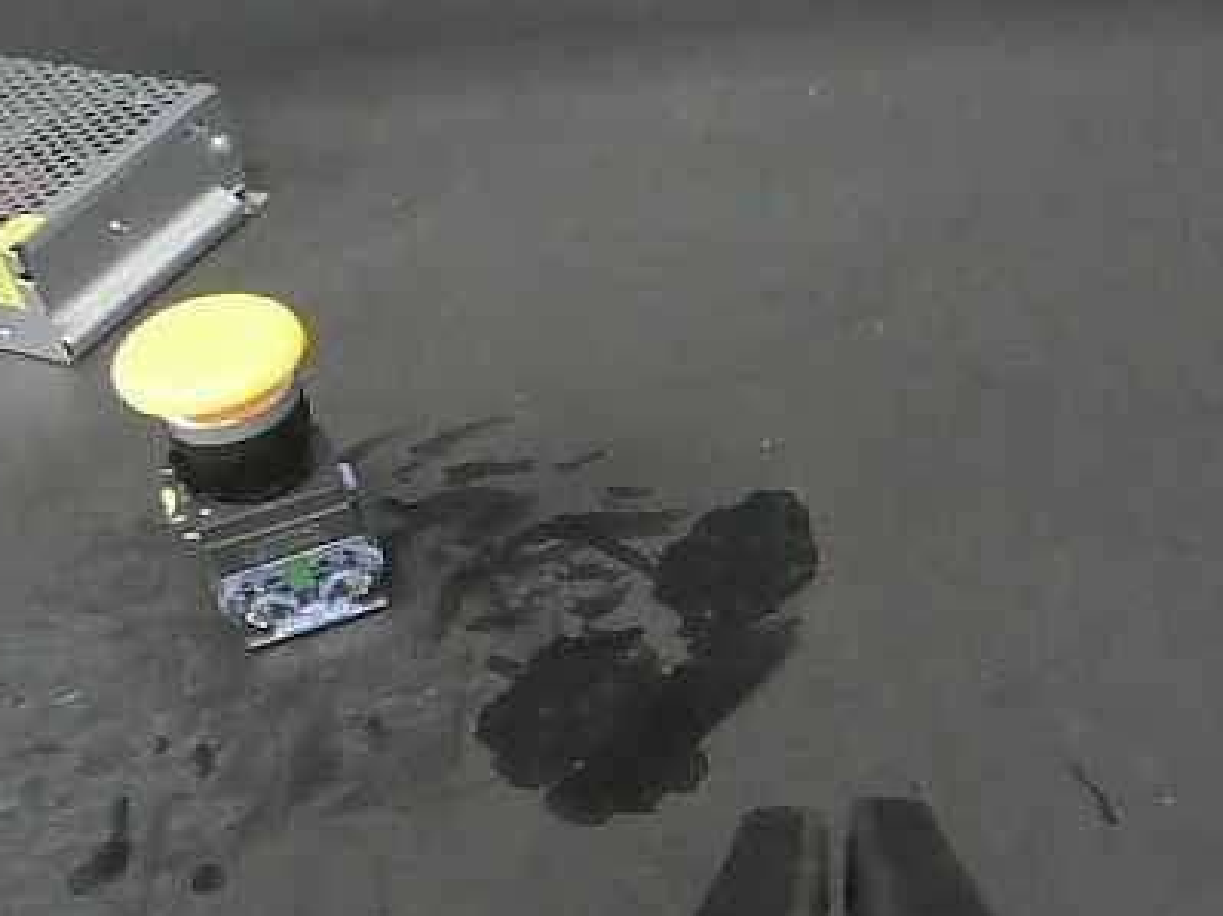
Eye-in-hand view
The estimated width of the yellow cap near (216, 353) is 3.8 cm.
